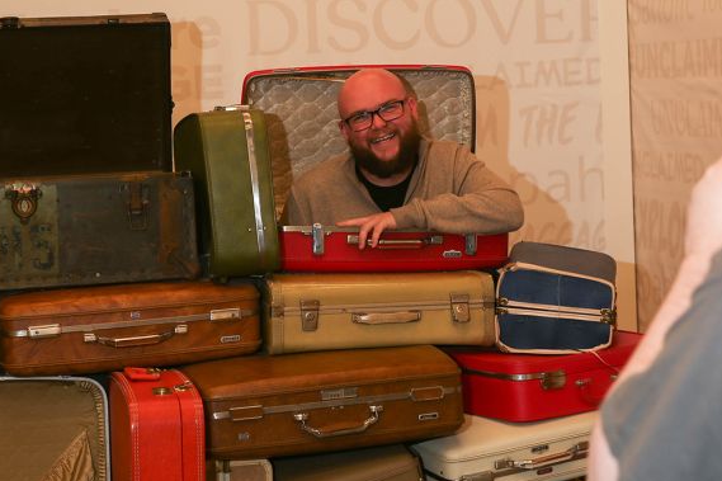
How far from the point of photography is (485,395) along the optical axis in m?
3.55

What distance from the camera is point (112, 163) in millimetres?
3706

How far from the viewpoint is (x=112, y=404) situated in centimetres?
340

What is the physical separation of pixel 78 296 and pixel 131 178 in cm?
35

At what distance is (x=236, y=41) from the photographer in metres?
4.82

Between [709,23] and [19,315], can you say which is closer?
[19,315]

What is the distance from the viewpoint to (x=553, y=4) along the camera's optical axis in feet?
16.5

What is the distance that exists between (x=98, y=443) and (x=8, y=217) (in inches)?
26.5

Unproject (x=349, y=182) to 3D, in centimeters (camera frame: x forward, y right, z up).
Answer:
(421, -4, 19)

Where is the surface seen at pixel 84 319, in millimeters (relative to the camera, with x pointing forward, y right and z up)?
(3244, -703, -199)

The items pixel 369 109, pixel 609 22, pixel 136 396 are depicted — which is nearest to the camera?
pixel 136 396

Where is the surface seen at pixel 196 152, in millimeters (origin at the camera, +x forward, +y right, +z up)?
(3533, -460, 245)

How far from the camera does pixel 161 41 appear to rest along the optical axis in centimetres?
363

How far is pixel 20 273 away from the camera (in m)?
3.36

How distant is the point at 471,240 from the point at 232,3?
1.70 meters

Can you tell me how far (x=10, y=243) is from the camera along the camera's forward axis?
3348mm

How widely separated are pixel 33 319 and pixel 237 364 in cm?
54

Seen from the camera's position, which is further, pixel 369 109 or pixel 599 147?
pixel 599 147

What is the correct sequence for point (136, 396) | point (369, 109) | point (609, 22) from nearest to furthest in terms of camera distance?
point (136, 396), point (369, 109), point (609, 22)

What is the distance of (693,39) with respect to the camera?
4.52 m

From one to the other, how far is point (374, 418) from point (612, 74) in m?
2.35

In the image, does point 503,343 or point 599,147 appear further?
point 599,147

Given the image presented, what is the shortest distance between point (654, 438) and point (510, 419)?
240cm
